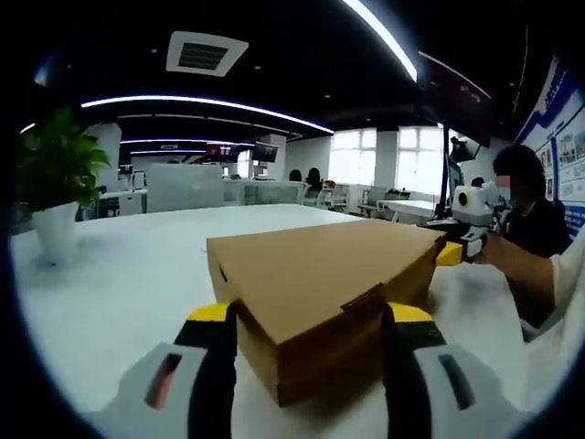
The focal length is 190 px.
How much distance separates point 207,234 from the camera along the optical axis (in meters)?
0.491

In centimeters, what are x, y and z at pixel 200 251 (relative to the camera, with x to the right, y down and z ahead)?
(-23.1, 6.6, 37.2)

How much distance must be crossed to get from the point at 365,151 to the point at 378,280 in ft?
18.488

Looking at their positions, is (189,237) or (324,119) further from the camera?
(324,119)

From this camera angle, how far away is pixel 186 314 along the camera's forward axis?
7.15 inches

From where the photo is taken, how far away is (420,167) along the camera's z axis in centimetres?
408.5

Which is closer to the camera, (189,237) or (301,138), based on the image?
(189,237)

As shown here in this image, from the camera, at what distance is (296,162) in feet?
21.444

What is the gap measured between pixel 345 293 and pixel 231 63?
112.16 inches

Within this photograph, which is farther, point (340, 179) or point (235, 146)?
point (340, 179)

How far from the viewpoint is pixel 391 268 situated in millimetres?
137

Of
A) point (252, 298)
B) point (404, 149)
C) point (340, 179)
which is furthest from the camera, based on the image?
point (340, 179)

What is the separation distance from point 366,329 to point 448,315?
0.185m

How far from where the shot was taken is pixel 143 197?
2.093 meters

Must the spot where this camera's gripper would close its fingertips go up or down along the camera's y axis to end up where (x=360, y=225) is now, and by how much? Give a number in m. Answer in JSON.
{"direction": "up", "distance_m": 0.045}

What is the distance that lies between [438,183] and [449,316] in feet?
15.827

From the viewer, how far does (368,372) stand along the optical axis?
12.6cm

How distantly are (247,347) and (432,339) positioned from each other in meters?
0.110

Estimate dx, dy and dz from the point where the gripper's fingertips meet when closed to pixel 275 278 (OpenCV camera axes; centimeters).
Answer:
(-1.8, -1.3, -0.3)

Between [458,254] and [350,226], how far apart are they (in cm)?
16.4

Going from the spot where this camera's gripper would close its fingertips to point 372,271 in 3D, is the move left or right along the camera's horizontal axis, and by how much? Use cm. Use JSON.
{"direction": "right", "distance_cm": 5.1}

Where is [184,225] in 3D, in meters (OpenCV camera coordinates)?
(-0.415, 0.013, 0.561)

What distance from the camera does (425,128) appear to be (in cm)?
383.9

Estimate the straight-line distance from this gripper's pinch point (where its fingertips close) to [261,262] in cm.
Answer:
4.3

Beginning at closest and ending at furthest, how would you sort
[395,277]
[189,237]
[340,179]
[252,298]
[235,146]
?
[252,298] → [395,277] → [189,237] → [235,146] → [340,179]

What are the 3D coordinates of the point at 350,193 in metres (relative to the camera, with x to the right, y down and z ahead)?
(1.173, -0.750, 4.993)

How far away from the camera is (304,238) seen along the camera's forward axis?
0.685 feet
